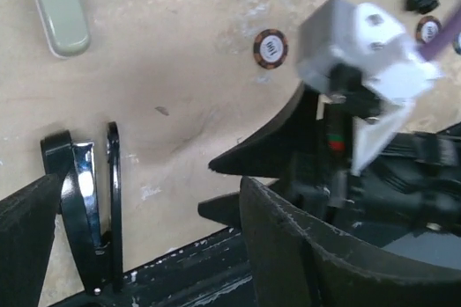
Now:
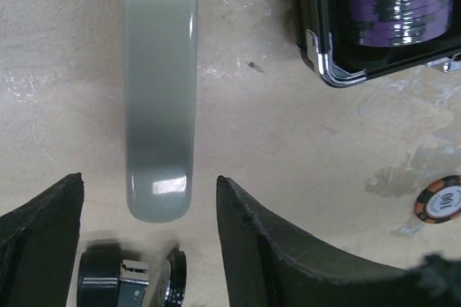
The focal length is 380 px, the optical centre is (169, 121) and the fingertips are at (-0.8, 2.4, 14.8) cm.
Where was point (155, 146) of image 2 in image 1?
[57, 1]
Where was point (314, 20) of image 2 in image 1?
out of view
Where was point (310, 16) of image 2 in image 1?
out of view
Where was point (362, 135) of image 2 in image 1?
[195, 11]
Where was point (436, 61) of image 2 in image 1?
out of view
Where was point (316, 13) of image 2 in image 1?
out of view
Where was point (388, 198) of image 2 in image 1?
[235, 55]
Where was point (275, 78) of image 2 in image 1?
out of view
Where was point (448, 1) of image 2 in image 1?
out of view
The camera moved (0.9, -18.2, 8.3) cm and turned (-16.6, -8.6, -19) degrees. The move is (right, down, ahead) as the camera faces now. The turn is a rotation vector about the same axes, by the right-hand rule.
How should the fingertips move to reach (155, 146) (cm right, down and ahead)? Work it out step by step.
Same point in image 1: (57, 1)
Lens distortion: small
With the camera's turn undone = (57, 1) rotated by (16.6, 8.6, 19) degrees = (174, -156)
Disparity in y = -156 - 146 = -302 px
Pixels from centre = -156 - 121 = -277 px
Depth = (focal length * move down - pixels from centre * move ahead) / disparity = (380 * (-18.2) - (-277) * 8.3) / (-302) = (-6916 - (-2299.1)) / (-302) = -4616.9 / (-302) = 15.3 cm
Right of the camera = (x - centre x) * depth / focal length = (155 - 169) * 15.3 / 380 = -0.6 cm
Down from the camera = (y - centre y) * depth / focal length = (146 - 121) * 15.3 / 380 = 1.0 cm
Offset = (right, down, depth) - fingertips = (-0.6, 1.0, 15.3) - (-0.8, 2.4, 14.8) = (0.2, -1.4, 0.5) cm
Would closing now pinch that exact spot? maybe
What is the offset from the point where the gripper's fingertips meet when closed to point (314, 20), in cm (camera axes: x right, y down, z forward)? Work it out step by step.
Same point in image 1: out of view, so can't triangulate
Depth by eye ≈ 14.4 cm
Right of the camera = (x - centre x) * depth / focal length = (314 - 169) * 14.4 / 380 = 5.5 cm
Down from the camera = (y - centre y) * depth / focal length = (20 - 121) * 14.4 / 380 = -3.8 cm
Offset = (right, down, depth) - fingertips = (5.5, -3.8, 14.4) - (-0.8, 2.4, 14.8) = (6.3, -6.2, -0.4) cm
Would closing now pinch that exact spot? no
